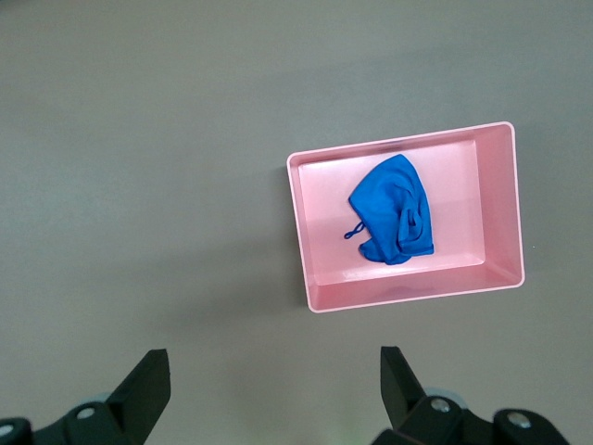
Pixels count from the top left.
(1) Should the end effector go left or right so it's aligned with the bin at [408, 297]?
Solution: right
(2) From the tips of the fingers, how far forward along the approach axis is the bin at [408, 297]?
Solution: ~0.375 m
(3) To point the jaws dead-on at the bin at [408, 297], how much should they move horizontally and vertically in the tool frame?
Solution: 0.182 m to the right, 0.097 m down
